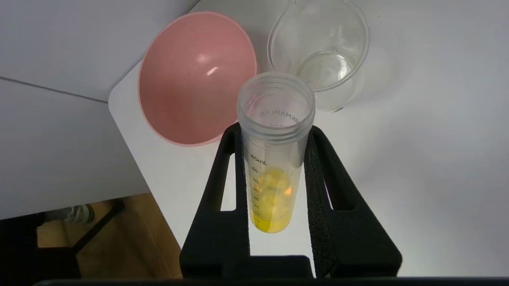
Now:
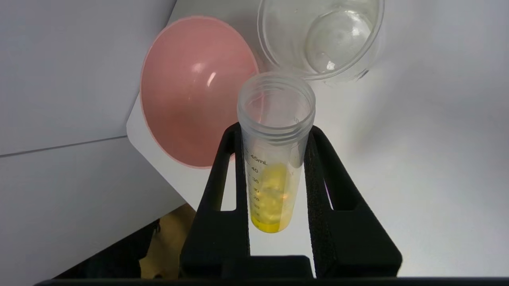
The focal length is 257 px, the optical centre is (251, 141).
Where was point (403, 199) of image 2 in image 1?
hidden
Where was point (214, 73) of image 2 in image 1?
[216, 67]
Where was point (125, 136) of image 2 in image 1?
[105, 101]
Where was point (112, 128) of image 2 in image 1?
[98, 89]
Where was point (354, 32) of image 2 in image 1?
[340, 74]
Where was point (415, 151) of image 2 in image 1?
[363, 184]
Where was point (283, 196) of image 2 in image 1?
moved
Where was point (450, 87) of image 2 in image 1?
[402, 139]
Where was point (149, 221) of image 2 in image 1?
[92, 200]
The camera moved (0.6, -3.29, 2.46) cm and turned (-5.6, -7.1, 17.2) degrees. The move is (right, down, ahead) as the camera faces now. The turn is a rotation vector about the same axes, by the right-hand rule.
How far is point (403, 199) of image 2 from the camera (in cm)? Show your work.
Match in image 1: hidden, so can't triangulate
Estimated depth ~ 25.8 cm
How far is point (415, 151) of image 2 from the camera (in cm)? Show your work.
Match in image 1: (363, 184)
Lens distortion: small
Corrected for the turn = (363, 184) rotated by (5.6, 7.1, -17.2) degrees = (407, 119)
Parallax in y = 119 - 151 = -32 px
Pixels from centre = 119 - 141 = -22 px
Depth = (focal length * move down - pixels from centre * move ahead) / parallax = (257 * (-3.29) - (-22) * 2.46) / (-32) = (-845.53 - (-54.12)) / (-32) = -791.41 / (-32) = 24.7 cm
